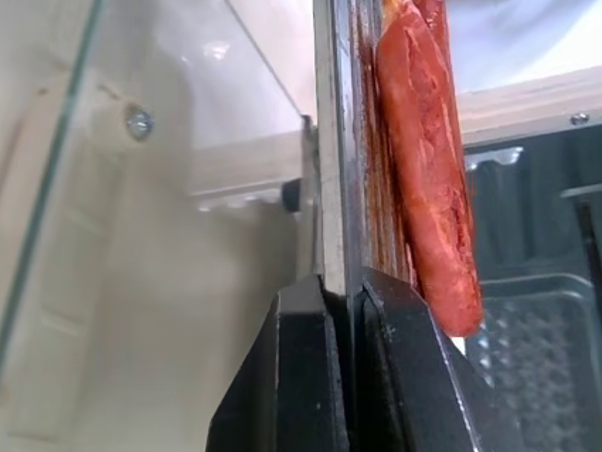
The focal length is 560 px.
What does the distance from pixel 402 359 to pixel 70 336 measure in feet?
0.485

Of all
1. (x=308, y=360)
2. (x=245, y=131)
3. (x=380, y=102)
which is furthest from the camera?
(x=245, y=131)

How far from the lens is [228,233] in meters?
0.300

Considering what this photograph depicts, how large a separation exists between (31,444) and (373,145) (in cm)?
13.0

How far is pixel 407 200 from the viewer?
140mm

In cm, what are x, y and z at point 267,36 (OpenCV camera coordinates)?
(-2.3, -13.0, 38.7)

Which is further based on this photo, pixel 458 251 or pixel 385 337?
pixel 458 251

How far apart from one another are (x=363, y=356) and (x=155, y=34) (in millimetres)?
233

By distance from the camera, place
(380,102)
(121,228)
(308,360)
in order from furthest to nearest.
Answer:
(121,228) → (380,102) → (308,360)

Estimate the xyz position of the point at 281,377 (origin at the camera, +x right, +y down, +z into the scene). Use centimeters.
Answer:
(-0.2, 1.8, 6.6)

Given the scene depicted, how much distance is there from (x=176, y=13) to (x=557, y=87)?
0.614 ft

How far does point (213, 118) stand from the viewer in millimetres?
307

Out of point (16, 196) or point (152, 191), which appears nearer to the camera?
point (16, 196)

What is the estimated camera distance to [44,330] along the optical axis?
0.572 ft

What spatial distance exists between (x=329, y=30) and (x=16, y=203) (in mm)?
130

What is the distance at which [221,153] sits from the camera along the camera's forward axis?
30.9 centimetres

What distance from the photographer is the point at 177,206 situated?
0.263 meters

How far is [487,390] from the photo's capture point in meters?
0.065

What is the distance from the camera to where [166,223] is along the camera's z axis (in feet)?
0.823

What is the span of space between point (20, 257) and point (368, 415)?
14.3 centimetres

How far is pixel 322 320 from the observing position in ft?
0.241

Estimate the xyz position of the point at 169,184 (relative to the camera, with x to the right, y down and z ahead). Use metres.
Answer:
(-0.061, -0.019, 0.258)

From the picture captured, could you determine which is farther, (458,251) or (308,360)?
(458,251)
